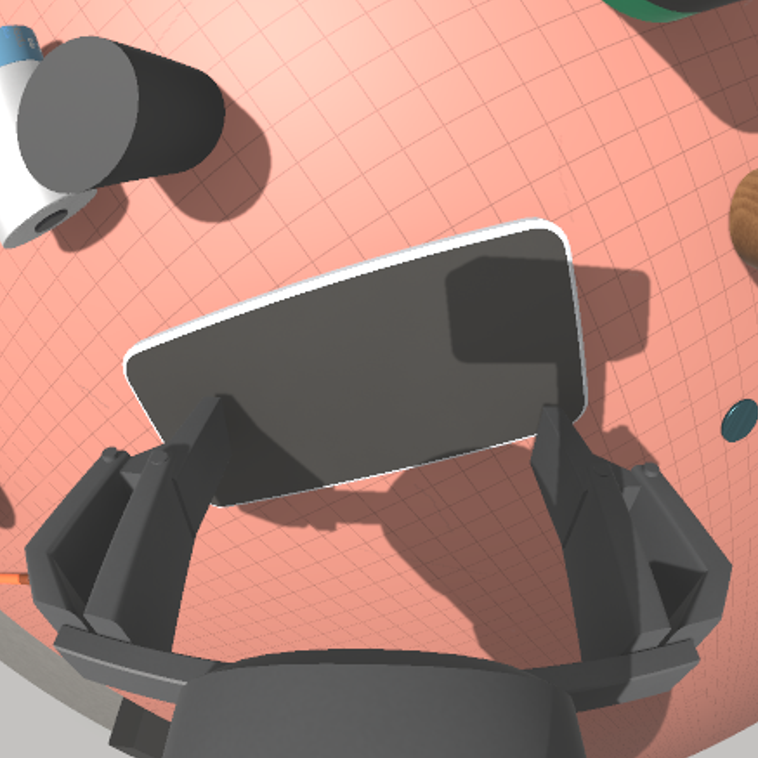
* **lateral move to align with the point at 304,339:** 2.2 centimetres to the left
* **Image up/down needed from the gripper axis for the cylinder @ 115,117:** up
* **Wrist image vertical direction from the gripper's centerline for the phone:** up
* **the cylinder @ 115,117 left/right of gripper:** left
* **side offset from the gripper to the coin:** 14.8 centimetres to the right
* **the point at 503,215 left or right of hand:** right
